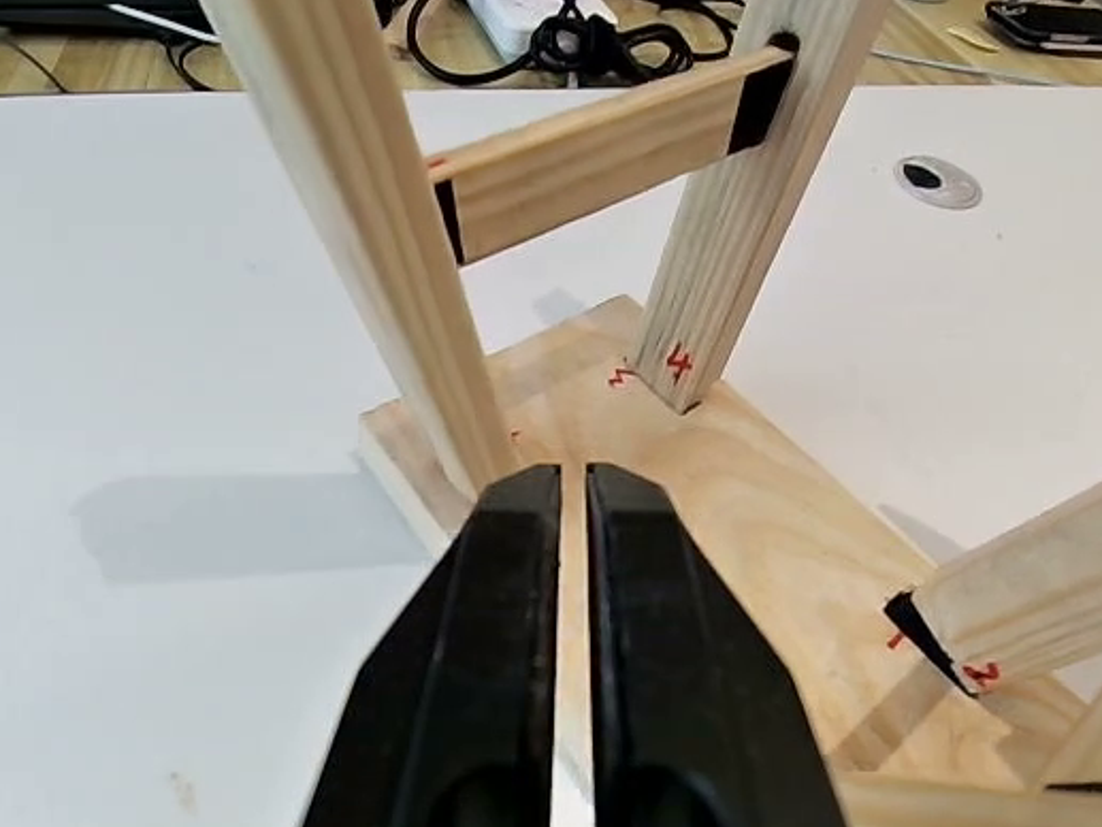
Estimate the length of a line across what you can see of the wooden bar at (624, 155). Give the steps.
Real size ≈ 2.1 cm
Edges: (605, 101), (637, 192)
Apparent size = √((637 − 605)² + (192 − 101)²) = 96 px
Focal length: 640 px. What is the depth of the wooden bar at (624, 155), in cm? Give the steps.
Distance = focal length × real size / apparent size = 640 × 2.1 / 96 = 14.0 cm
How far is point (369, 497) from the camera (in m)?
0.250
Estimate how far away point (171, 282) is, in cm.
30.2
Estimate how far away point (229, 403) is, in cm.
26.7
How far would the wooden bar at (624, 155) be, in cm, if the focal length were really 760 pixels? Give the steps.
Distance = focal length × real size / apparent size = 760 × 2.1 / 96 = 16.6 cm
